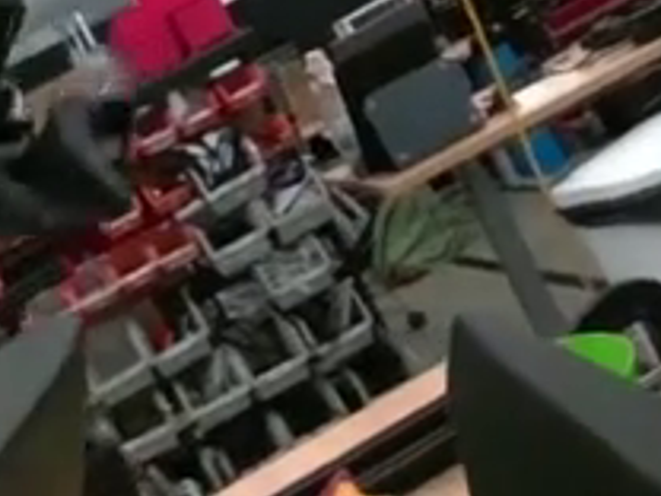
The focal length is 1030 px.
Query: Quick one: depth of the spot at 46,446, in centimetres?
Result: approx. 8.3 centimetres
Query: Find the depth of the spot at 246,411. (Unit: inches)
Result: approx. 93.4 inches
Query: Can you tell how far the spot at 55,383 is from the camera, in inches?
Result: approx. 3.4 inches
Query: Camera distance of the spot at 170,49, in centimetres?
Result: approx. 233.3 centimetres
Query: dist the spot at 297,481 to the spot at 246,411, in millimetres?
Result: approx. 1597 millimetres
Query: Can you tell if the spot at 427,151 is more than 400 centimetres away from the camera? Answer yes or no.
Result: no
